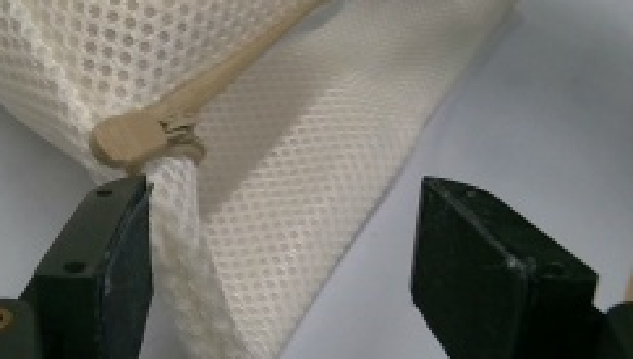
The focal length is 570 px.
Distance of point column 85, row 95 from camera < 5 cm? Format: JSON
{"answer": false}
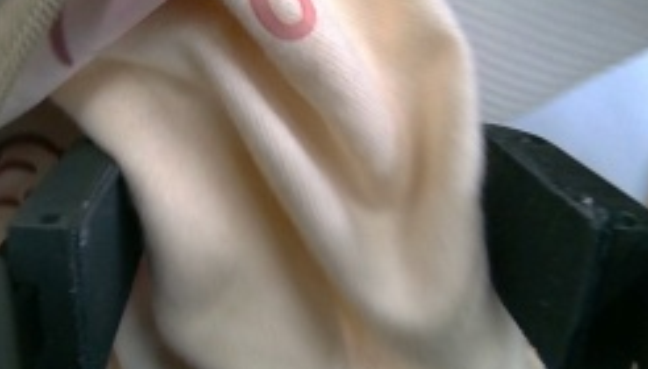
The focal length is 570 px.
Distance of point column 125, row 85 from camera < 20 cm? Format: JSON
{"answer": true}
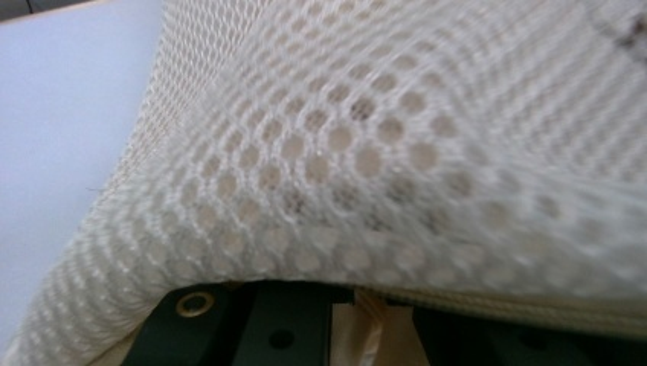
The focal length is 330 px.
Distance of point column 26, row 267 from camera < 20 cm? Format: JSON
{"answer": true}
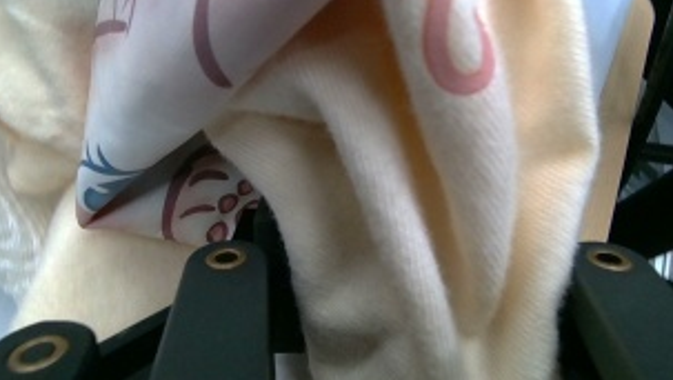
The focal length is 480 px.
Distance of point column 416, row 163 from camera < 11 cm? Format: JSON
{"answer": true}
